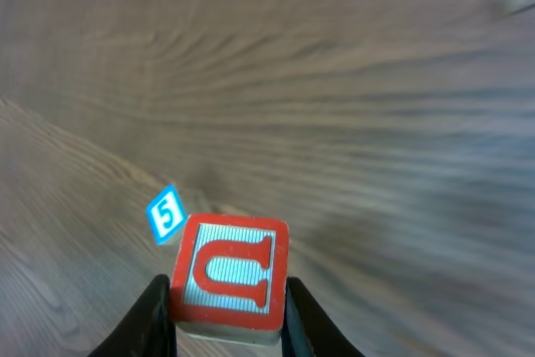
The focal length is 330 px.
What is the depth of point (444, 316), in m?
0.140
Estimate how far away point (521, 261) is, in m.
0.128
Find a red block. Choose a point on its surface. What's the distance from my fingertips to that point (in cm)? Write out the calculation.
Where the fingertips would meet: at (237, 293), depth: about 9.5 cm
Red block: at (231, 270), depth: about 8.8 cm
Forward = object depth - fingertip depth = 8.8 - 9.5 = -0.7 cm
Right of the fingertips: about -0.2 cm
Down from the fingertips: about -0.9 cm
Distance = sqrt(forward^2 + right^2 + down^2) = sqrt((-0.7)^2 + (-0.2)^2 + (-0.9)^2) = 1.2 cm
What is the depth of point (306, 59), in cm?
20.3
